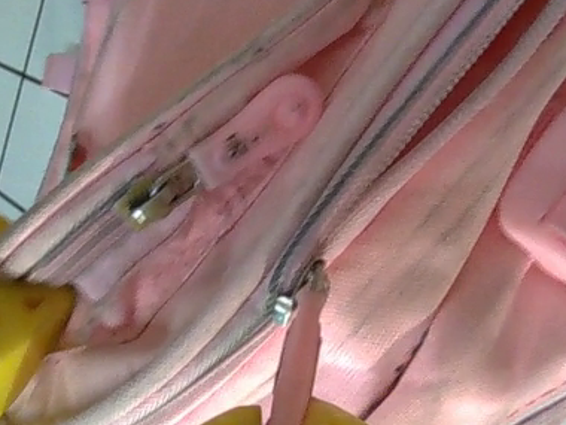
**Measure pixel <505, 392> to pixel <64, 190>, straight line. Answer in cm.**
13

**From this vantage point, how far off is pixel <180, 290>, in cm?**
12

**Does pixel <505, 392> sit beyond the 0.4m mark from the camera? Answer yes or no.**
no

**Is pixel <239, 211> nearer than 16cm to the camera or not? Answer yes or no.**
yes

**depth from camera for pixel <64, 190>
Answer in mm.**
120

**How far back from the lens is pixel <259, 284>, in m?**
0.11

